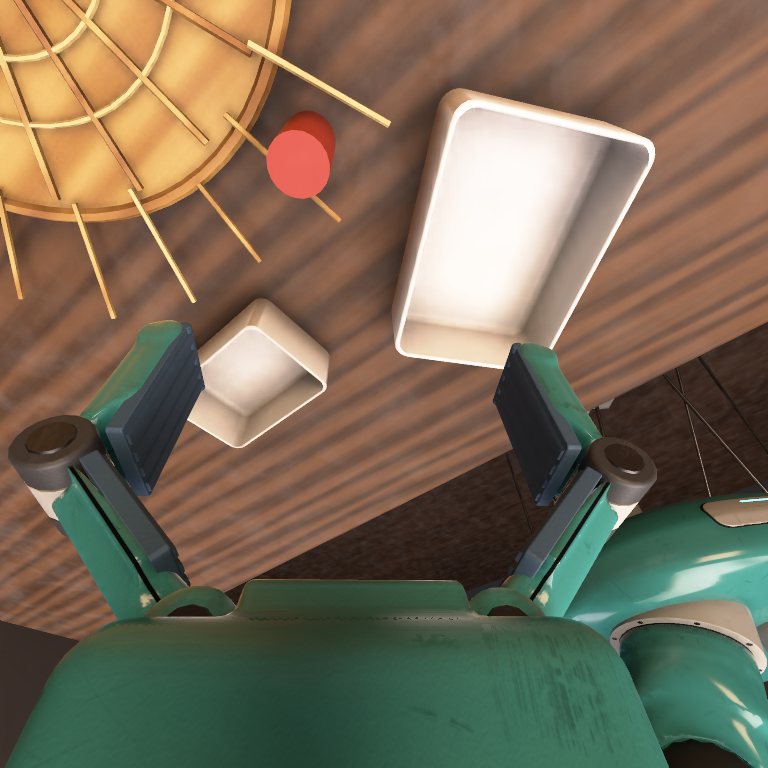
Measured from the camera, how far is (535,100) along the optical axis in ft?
0.939

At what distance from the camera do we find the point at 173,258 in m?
0.347

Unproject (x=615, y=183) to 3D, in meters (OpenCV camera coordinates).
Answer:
(0.157, -0.136, 0.287)

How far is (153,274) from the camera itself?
0.355 metres

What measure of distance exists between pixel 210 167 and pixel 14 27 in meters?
0.118

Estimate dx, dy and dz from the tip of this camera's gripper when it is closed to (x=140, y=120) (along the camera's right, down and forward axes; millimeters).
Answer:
(-148, -163, 137)

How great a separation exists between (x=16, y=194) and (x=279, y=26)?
219mm

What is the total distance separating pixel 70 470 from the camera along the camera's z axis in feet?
0.266

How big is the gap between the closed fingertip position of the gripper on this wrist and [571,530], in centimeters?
7.9

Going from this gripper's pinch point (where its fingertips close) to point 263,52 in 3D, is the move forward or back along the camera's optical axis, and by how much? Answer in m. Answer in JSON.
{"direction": "forward", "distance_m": 0.110}

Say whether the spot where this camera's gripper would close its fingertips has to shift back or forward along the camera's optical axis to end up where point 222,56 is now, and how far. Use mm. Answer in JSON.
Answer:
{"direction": "forward", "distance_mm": 118}

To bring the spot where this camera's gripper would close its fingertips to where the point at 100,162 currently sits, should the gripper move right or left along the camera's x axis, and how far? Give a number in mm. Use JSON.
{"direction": "left", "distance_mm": 184}

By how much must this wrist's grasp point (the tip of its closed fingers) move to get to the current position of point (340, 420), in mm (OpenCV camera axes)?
(-40, 48, 340)

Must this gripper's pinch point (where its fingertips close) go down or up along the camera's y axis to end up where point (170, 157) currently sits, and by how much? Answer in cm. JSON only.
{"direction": "up", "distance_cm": 14.7}

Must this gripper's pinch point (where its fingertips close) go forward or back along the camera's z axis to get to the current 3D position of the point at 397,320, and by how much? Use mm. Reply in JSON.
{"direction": "forward", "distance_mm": 202}

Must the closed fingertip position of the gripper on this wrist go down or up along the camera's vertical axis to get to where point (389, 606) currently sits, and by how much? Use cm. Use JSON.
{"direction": "down", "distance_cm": 3.7}

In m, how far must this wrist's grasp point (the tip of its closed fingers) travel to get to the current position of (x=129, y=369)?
0.062

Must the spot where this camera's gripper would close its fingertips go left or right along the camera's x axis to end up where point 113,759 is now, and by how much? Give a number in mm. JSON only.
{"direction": "left", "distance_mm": 17}

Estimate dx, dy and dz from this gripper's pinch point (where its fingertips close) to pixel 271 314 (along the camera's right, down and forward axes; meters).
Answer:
(-0.087, -0.053, 0.225)

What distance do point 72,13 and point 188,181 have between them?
3.80 inches
